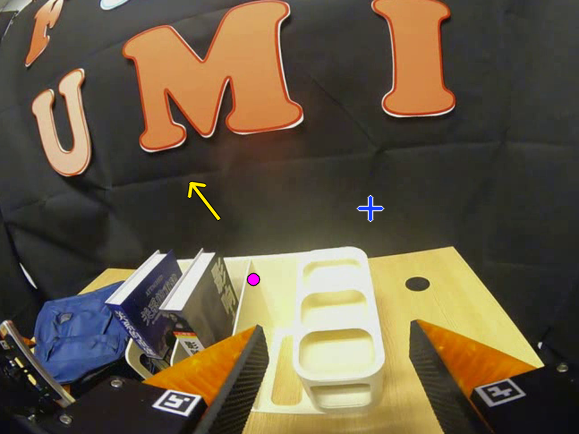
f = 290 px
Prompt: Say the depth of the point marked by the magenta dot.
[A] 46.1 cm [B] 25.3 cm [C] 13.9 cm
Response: [A]

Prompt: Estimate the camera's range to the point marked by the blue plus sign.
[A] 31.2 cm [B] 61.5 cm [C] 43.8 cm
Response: [B]

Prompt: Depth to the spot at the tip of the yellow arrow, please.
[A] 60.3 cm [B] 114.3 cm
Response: [A]

